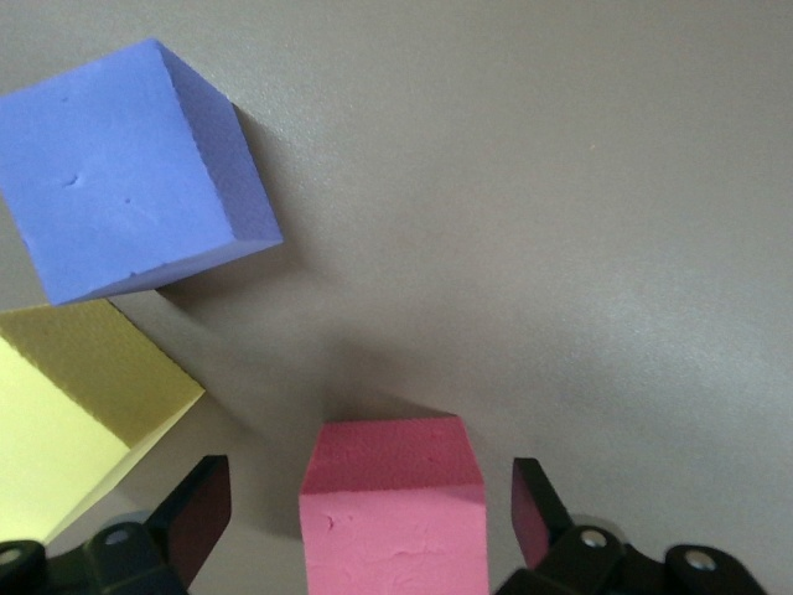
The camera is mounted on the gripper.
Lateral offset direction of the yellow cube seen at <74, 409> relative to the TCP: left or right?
left
